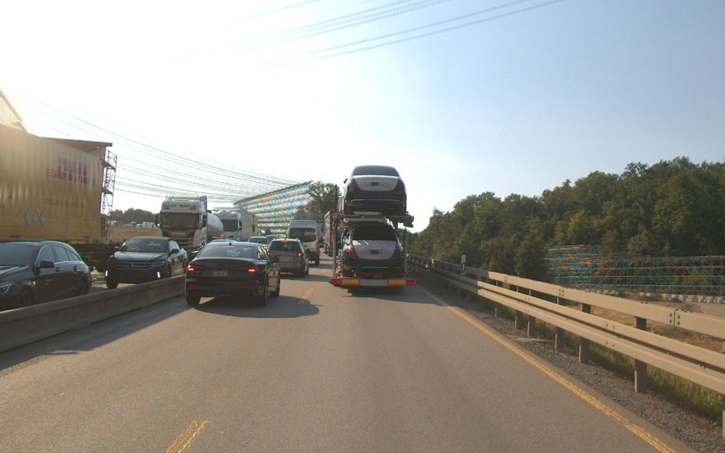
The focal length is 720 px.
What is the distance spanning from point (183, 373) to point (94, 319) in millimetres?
5174

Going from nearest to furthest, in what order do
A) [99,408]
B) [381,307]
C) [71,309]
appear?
[99,408] → [71,309] → [381,307]

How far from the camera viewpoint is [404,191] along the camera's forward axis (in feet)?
68.6

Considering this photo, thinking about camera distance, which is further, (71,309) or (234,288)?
(234,288)

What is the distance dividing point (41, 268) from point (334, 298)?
8257mm

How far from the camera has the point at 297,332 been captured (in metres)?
12.1

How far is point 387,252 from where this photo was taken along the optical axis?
20.8m

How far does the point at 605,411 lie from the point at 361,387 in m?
2.49

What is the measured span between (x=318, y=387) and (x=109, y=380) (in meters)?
2.28

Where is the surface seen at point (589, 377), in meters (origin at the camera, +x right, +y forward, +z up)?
(2.71, 8.55, -1.72)

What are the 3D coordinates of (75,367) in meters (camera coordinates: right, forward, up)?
(-3.43, 8.71, -1.61)

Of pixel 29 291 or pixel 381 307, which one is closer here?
pixel 29 291

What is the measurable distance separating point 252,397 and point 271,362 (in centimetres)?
206

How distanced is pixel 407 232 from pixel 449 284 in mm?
2207

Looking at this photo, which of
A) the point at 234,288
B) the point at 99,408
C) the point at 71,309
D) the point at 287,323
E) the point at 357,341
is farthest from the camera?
the point at 234,288

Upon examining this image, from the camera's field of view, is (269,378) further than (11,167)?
No

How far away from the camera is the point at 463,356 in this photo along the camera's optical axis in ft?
32.5

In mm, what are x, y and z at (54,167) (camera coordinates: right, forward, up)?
(-8506, 20222, 1554)

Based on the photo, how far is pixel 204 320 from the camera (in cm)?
1375

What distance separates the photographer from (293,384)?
772 cm

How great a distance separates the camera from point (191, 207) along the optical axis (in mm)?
42459

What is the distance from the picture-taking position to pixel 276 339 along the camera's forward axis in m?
11.3

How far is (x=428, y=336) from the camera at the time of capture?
38.7ft
